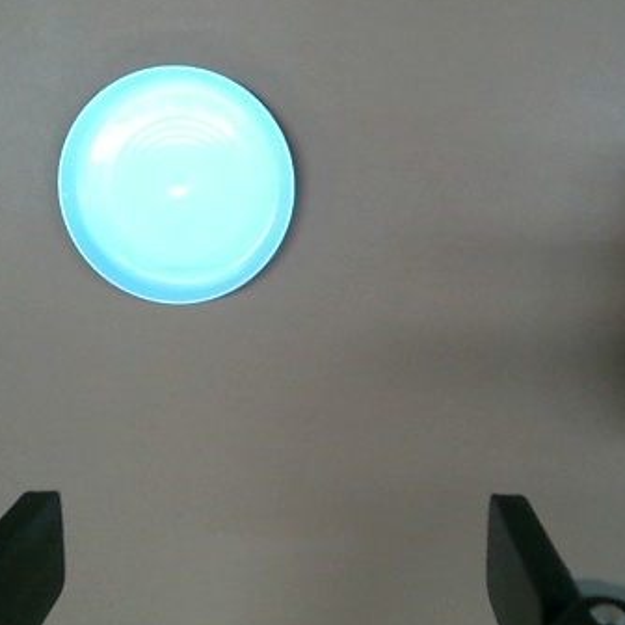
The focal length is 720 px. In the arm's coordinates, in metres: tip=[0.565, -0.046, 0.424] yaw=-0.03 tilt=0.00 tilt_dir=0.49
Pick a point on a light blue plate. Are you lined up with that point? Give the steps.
Light blue plate: at (175, 170)
Going straight down, the gripper lands at: (306, 294)
Offset right in the picture ~ -0.101 m
Offset up in the picture ~ 0.103 m
Picture right, in the arm's axes = (cos(yaw), sin(yaw)) = (cos(-0.03), sin(-0.03)) = (1.000, -0.030)
Picture up, in the arm's axes = (-sin(yaw), cos(yaw)) = (0.030, 1.000)
Move = offset right * picture right + offset up * picture up = -0.101 * (1.000, -0.030) + 0.103 * (0.030, 1.000) = (-0.098, 0.106) m
Goal = tip + move = (0.565, -0.046) + (-0.098, 0.106) = (0.467, 0.060) m
Distance to move = sqrt((-0.098)**2 + 0.106**2) = 0.144 m
Lined up (within 0.02 m)? 0.144 >= 0.02, so no
